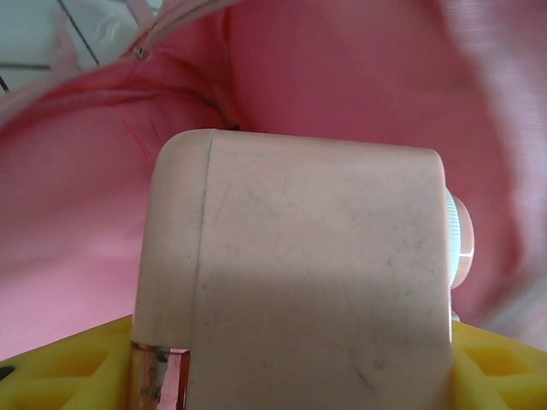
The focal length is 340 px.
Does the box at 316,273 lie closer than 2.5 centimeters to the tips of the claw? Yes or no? no
